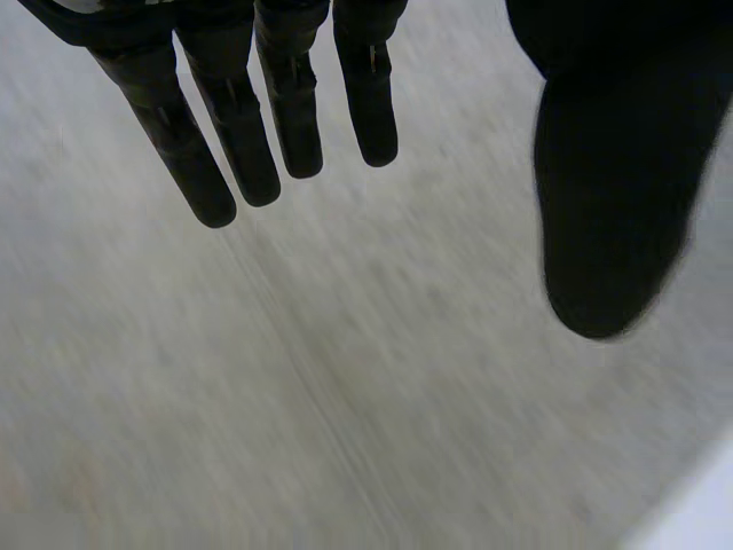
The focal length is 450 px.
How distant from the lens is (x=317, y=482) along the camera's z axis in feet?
1.572

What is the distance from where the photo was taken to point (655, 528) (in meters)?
0.544

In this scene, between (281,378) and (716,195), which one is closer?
(281,378)

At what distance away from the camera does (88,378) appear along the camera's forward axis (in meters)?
0.455

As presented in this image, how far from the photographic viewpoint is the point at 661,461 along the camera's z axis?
59.8cm

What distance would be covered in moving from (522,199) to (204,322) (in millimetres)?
485

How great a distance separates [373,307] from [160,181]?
1.000ft

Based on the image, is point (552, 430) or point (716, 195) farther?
point (716, 195)

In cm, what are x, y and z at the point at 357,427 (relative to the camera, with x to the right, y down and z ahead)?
(-1.1, 17.0, 51.3)

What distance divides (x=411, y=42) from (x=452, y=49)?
7.1 centimetres

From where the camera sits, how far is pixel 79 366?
0.457m

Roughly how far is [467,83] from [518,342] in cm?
41.4

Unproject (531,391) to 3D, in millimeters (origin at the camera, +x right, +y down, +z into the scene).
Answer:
(215, 147, 585)

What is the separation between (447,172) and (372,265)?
19.6 cm

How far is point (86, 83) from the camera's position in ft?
1.851

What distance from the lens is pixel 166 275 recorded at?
1.672ft

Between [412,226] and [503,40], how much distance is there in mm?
390

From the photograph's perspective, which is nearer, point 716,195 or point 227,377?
point 227,377

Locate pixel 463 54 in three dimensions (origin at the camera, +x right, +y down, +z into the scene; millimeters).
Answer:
(156, -365, 727)

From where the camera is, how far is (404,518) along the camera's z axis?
490mm

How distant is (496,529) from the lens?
1.678 feet
